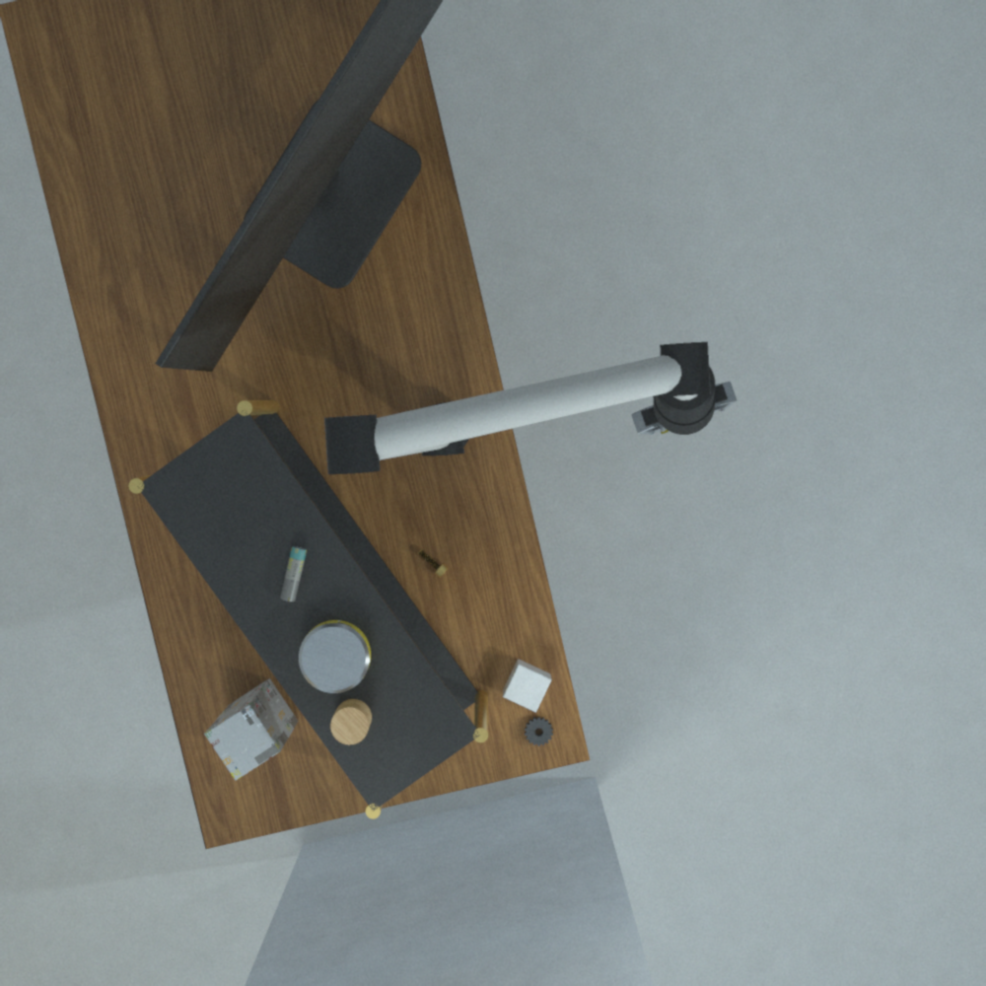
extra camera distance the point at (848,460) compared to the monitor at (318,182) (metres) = 1.07
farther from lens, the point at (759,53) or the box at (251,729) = point at (759,53)
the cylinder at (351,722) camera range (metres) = 2.05
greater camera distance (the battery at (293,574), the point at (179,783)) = point at (179,783)
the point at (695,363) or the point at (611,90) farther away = point at (611,90)
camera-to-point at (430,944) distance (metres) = 2.48
